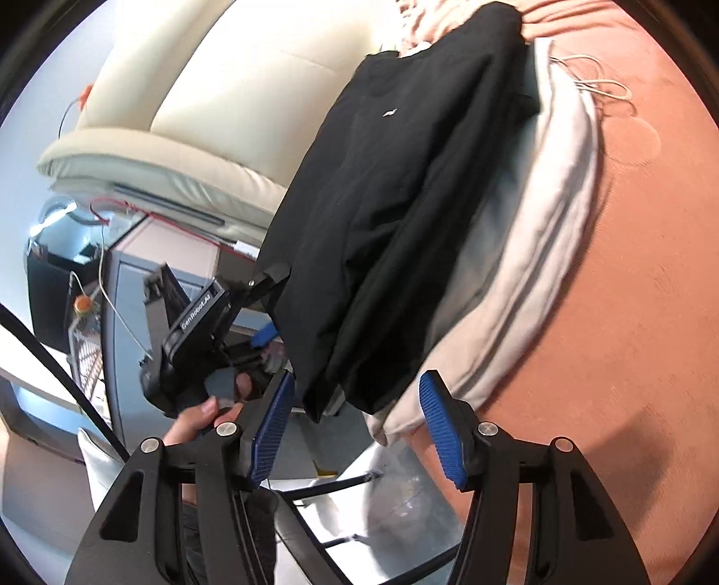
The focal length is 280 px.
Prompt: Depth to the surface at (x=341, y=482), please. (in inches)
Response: ~25.9 in

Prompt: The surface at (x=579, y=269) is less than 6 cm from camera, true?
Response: No

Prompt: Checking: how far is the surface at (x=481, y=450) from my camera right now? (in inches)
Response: ~2.6 in

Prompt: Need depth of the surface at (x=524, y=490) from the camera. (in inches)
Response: ~3.7 in

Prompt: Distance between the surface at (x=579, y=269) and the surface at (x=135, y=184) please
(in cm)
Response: ~67.8 cm

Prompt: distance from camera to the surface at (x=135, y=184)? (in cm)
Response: ~40.8 cm

